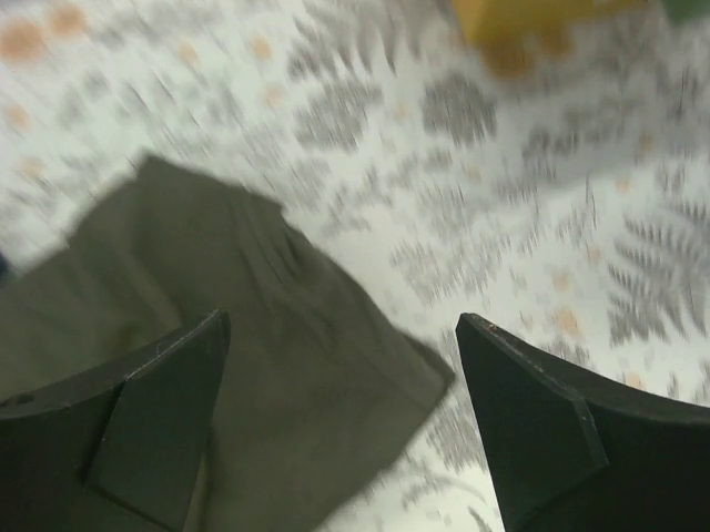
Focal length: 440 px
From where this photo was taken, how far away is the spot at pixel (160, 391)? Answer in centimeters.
9.7
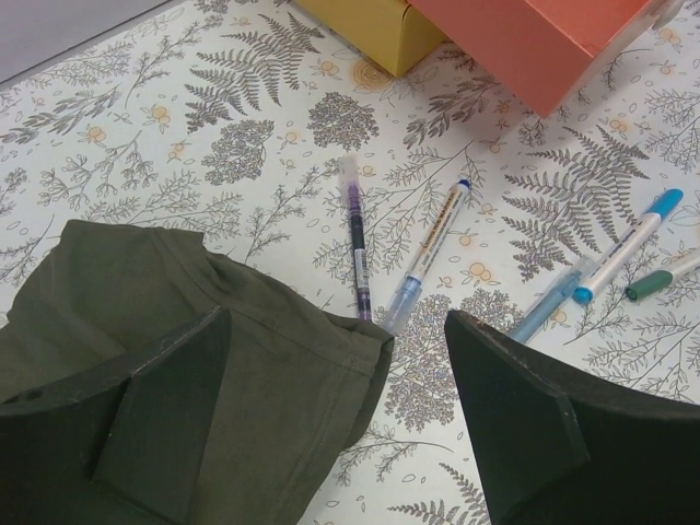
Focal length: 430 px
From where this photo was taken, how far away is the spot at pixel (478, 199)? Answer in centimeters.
33.9
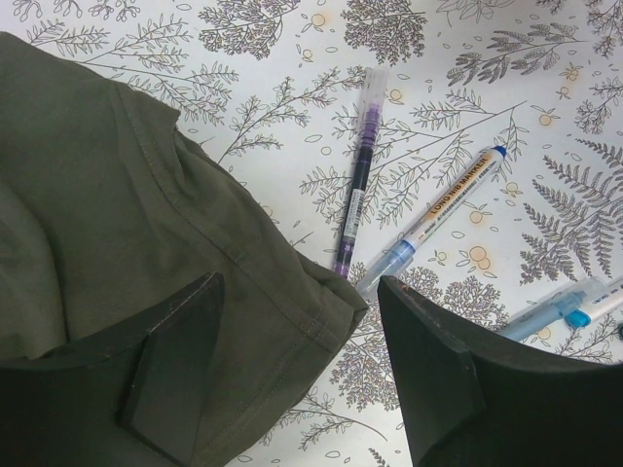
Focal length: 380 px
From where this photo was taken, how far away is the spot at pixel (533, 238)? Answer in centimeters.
25.2
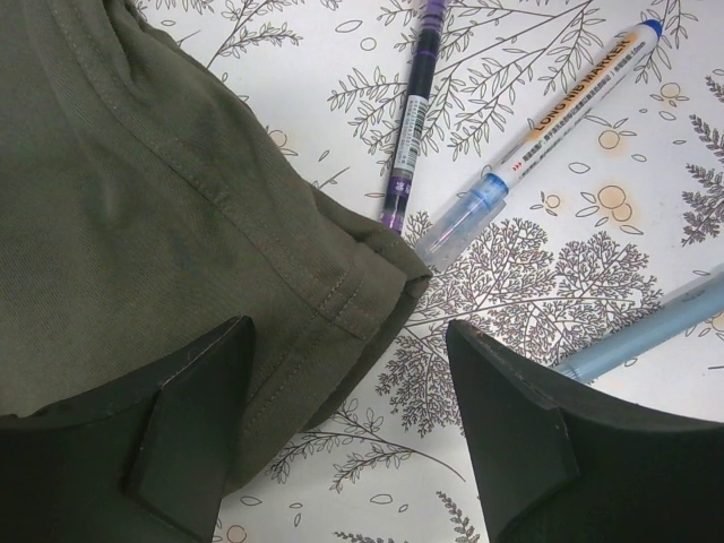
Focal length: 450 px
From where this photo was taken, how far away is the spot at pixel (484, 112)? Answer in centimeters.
18.3
